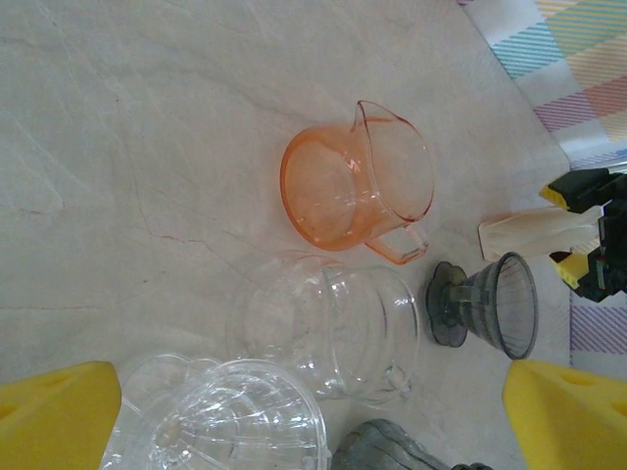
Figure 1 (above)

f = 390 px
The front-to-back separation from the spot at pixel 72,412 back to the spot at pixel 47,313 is 11.9 cm.
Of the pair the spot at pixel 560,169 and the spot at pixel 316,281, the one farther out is the spot at pixel 560,169.
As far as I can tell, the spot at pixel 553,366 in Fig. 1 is 8.4 cm from the camera.
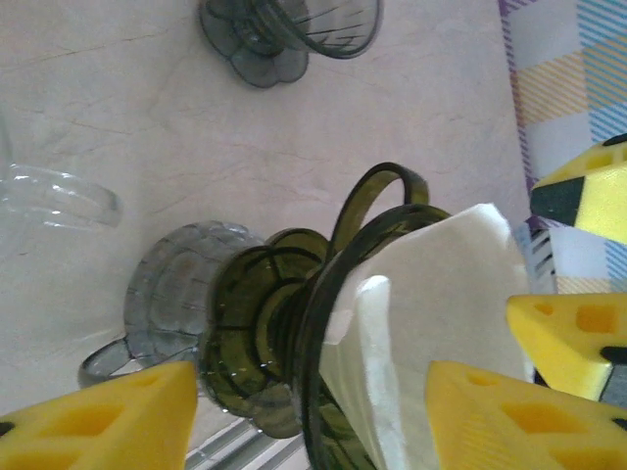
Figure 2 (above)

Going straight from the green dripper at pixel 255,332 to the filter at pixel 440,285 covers 8.6 cm.
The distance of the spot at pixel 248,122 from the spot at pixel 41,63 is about 12.8 cm.
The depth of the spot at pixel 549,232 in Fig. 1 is 47.8 cm.
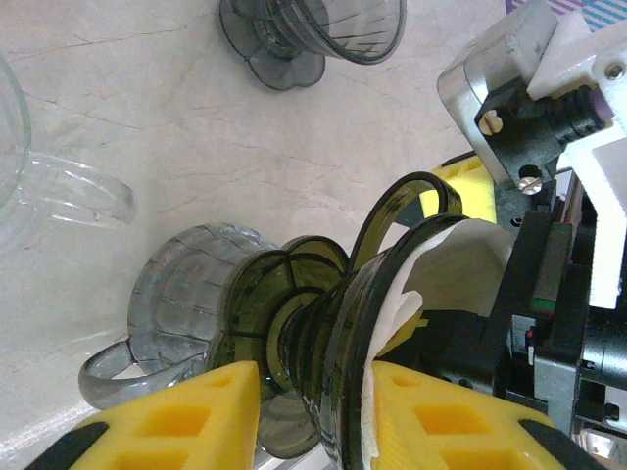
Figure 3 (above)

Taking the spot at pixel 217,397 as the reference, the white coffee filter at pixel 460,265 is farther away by 6.7 cm.
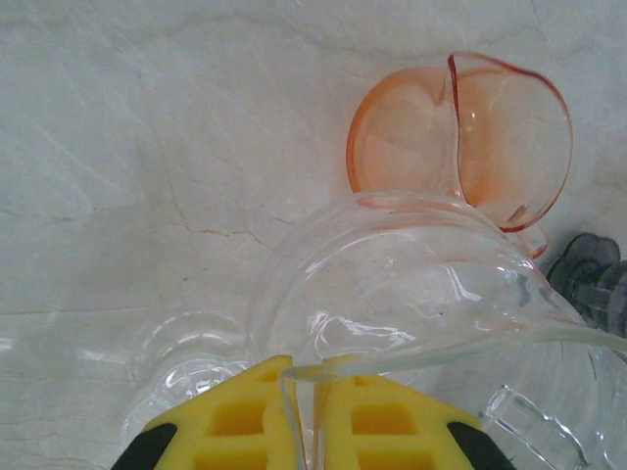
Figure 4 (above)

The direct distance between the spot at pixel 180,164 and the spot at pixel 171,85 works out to 4.1 cm.
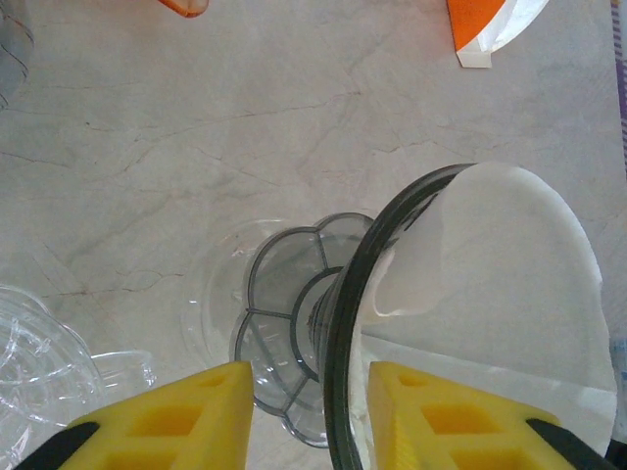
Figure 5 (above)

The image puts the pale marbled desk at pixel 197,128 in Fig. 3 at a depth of 24.7 cm.
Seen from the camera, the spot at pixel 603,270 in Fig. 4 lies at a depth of 29.7 cm.
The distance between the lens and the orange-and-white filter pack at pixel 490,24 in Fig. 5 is 33.5 cm.
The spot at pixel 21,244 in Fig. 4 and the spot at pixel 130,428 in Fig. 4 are 12.0 cm apart.
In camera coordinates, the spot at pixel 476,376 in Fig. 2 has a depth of 8.0 cm.
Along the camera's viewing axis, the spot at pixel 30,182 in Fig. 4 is 18.4 cm out.
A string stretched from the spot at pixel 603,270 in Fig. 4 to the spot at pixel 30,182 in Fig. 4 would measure 38.6 cm.
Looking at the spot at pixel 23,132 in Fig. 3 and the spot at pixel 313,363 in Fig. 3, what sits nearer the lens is the spot at pixel 313,363 in Fig. 3.
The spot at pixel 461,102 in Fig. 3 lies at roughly 9.5 cm from the camera.
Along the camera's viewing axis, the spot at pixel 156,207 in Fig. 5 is 22.3 cm out.
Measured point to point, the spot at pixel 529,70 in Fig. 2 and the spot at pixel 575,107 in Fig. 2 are 9.2 cm apart.
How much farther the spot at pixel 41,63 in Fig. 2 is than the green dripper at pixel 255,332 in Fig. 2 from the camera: 3.6 cm.
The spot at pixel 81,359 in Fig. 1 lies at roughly 20.3 cm from the camera.
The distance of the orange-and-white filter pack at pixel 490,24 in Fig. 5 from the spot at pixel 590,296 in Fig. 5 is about 30.8 cm.
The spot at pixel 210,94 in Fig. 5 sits 24.2 cm from the camera.
